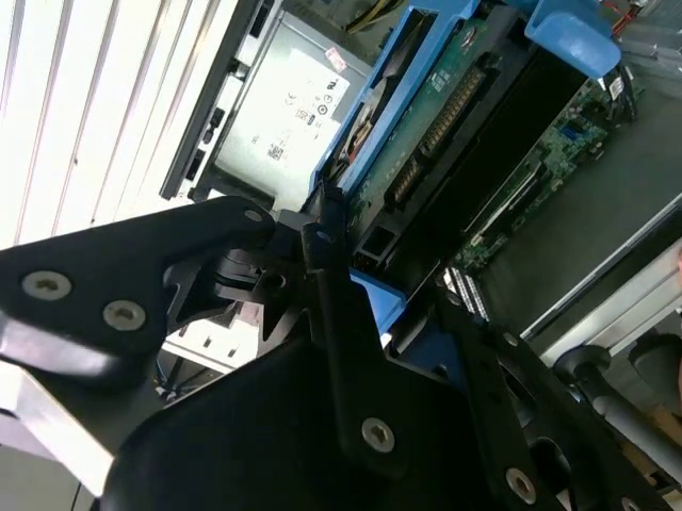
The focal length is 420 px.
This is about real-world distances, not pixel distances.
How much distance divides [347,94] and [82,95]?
0.324 m

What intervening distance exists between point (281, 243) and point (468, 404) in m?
0.062

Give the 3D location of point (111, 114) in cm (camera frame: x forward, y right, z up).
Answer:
(45.3, -24.6, 15.1)

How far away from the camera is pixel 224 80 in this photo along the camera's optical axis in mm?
271

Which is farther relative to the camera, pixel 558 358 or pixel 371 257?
pixel 558 358

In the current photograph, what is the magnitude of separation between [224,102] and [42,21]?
0.905ft

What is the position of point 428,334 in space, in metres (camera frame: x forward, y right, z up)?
(0.114, 0.024, -0.022)

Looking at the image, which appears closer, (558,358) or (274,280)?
(274,280)

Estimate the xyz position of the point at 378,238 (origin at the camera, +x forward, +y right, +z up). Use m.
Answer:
(0.124, 0.012, 0.004)

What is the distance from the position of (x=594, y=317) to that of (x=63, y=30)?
2.394 feet

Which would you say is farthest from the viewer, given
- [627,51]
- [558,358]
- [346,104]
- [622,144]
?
[558,358]

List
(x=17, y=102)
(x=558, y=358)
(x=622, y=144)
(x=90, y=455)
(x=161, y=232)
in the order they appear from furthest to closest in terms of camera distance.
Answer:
1. (x=558, y=358)
2. (x=17, y=102)
3. (x=622, y=144)
4. (x=161, y=232)
5. (x=90, y=455)

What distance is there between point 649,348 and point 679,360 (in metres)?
0.042

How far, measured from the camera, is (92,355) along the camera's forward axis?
0.061 metres

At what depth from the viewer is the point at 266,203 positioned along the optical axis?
0.325 meters

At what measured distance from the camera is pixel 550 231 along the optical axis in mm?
442

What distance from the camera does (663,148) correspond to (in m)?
0.361

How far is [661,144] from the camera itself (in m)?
0.366

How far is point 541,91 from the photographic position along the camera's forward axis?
0.338 feet

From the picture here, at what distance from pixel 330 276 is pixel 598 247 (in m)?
0.347

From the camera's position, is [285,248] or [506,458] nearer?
[506,458]

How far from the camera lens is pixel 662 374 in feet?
2.293

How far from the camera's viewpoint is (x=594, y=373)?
62.0 cm
